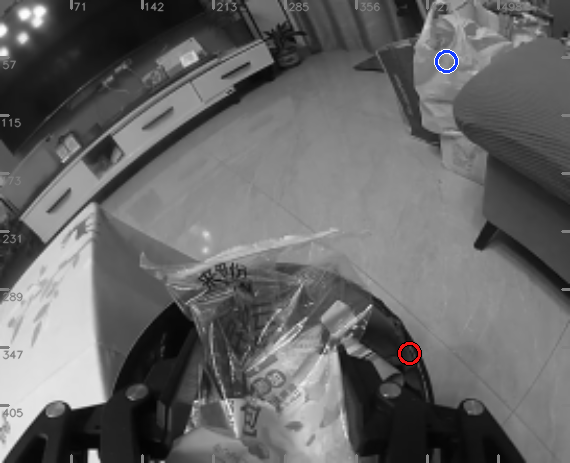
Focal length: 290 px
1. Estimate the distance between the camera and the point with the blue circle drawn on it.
506 millimetres
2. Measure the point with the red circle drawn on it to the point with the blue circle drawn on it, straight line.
659 millimetres
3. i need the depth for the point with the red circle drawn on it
133 millimetres
